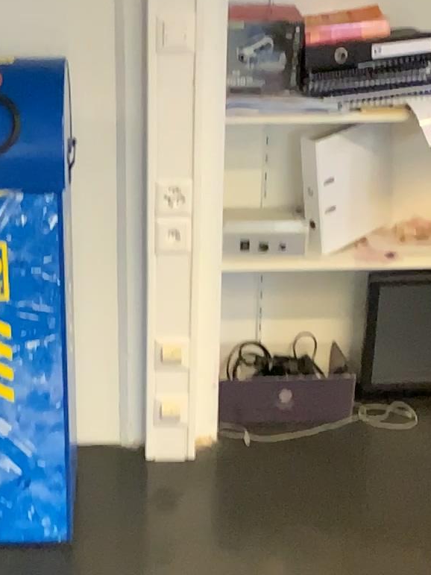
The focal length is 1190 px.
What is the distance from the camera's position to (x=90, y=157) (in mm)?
2891

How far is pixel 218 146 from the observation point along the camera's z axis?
3.26m

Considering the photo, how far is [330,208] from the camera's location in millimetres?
3183

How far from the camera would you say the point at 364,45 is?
9.81 feet

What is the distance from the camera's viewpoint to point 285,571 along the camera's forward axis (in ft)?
8.68

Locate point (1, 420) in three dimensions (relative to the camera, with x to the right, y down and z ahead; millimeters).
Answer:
(-467, 290, 2559)

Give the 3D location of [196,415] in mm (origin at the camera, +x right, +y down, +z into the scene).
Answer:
(-50, 331, 3078)

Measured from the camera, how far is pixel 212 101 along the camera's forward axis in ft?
9.21

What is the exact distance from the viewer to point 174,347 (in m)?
2.99

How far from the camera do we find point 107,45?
2.79 metres

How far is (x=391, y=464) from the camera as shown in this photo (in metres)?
3.11
